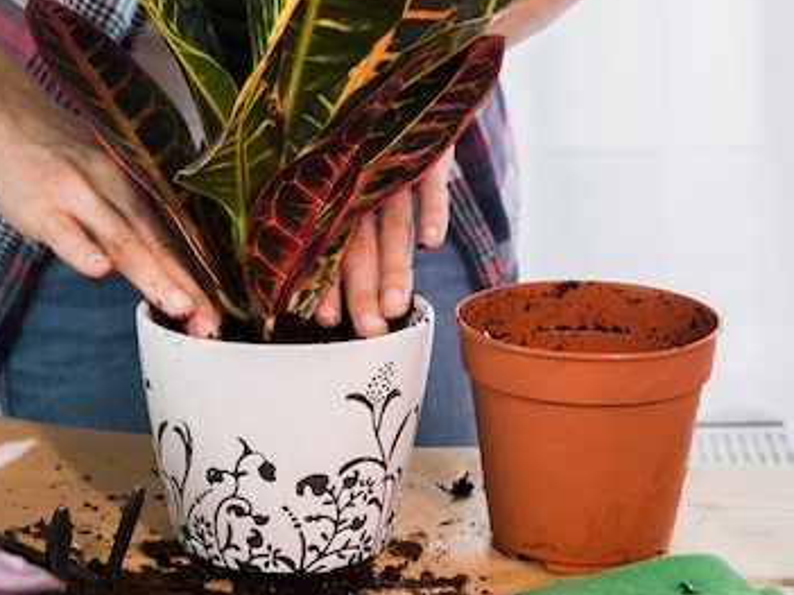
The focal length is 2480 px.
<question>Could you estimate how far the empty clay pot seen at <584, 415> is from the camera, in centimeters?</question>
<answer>~123.6 centimeters</answer>
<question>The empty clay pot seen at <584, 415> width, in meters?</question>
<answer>~0.146 meters</answer>
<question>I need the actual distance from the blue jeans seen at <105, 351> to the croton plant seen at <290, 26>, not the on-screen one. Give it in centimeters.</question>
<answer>~51.9 centimeters</answer>
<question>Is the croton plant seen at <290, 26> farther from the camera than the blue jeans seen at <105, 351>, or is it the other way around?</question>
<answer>The blue jeans</answer>
